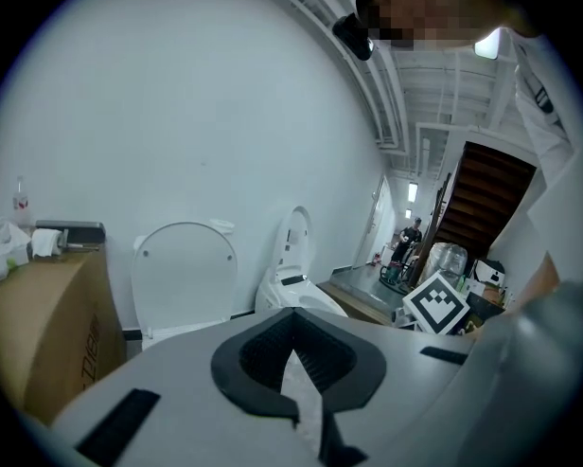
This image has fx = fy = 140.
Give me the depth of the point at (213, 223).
Depth: 48 centimetres.

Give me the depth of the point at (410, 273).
Depth: 295 centimetres.

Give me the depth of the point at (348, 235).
Depth: 208 centimetres.

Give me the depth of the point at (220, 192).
Depth: 69 centimetres.

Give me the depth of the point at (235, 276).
Depth: 53 centimetres.

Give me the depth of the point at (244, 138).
Depth: 68 centimetres.

